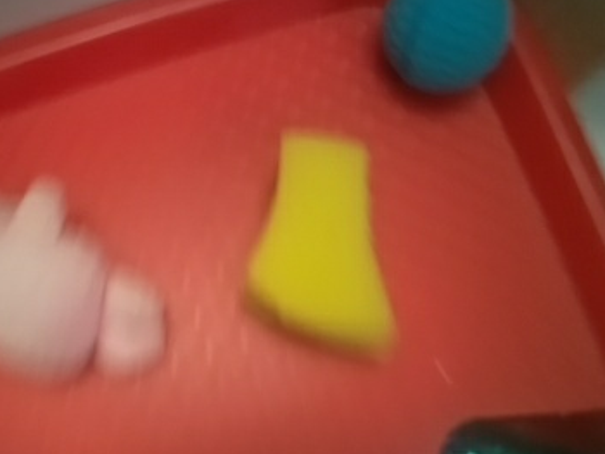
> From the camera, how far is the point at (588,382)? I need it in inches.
7.7 inches.
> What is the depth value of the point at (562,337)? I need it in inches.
7.8 inches.
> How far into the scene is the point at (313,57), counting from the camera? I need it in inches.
8.5 inches.
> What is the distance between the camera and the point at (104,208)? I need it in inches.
7.4 inches.
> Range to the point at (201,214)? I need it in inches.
7.6 inches.
